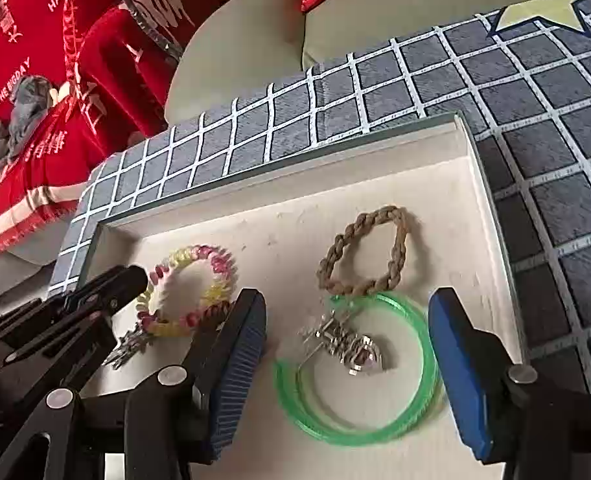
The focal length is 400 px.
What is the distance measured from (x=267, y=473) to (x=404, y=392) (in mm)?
80

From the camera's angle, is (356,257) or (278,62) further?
(278,62)

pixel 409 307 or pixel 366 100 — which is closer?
pixel 409 307

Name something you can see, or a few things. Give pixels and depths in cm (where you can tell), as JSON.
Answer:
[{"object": "purple glitter clip", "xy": [129, 345], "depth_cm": 25.3}, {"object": "silver clip", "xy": [349, 350], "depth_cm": 17.9}, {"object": "pink-and-yellow spiral tie", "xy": [199, 258]}, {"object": "tan braided bracelet", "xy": [367, 253]}, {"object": "green bangle", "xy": [356, 437]}]

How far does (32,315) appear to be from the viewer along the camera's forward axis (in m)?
0.205

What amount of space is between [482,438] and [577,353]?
0.106 metres

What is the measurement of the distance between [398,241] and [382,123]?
0.099m

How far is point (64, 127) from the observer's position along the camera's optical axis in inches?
36.86

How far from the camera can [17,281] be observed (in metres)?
1.405

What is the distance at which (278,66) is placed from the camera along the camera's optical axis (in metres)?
0.524

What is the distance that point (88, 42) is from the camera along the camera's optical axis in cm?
69.1

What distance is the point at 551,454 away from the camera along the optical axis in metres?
0.051

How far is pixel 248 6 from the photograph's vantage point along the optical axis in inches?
26.66

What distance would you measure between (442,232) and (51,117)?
1.317 meters

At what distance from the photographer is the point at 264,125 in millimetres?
324

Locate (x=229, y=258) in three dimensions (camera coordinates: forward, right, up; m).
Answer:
(0.256, -0.043, -0.012)

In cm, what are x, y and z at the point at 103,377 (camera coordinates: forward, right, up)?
(26.1, -14.5, -10.4)

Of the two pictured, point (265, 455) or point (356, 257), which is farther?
point (356, 257)
